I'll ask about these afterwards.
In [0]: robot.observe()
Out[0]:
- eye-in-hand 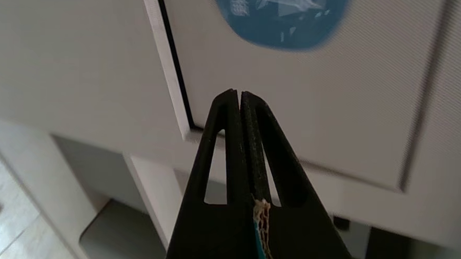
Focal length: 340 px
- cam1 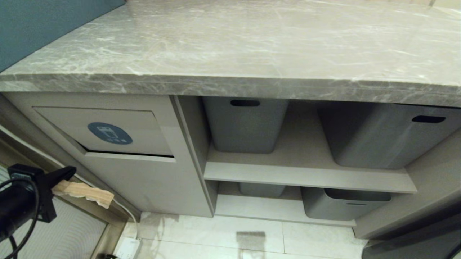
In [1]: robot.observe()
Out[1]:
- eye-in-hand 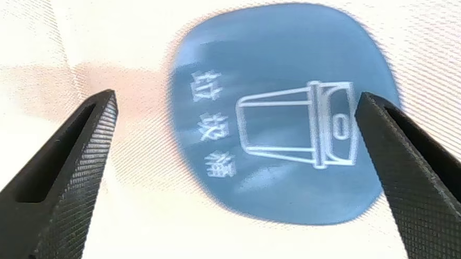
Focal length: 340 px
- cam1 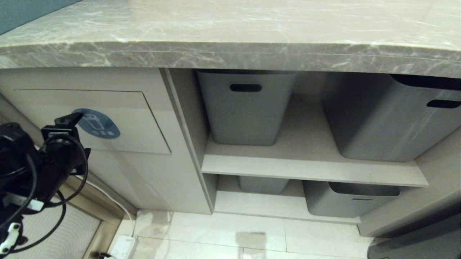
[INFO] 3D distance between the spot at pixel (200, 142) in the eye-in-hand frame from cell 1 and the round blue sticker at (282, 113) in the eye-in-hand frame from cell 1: 5 centimetres
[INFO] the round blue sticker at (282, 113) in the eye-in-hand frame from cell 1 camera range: 16 centimetres
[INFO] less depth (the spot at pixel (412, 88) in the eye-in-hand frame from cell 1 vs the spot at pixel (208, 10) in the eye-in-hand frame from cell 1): The spot at pixel (412, 88) in the eye-in-hand frame from cell 1
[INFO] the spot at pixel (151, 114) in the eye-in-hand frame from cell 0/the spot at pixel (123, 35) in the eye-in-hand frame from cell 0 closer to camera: The spot at pixel (123, 35) in the eye-in-hand frame from cell 0
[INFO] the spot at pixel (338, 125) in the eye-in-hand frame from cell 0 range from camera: 27 centimetres
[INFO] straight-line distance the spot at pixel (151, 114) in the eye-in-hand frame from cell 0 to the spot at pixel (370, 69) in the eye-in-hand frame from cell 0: 22 centimetres
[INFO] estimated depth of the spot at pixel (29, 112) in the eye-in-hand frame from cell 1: 21 centimetres
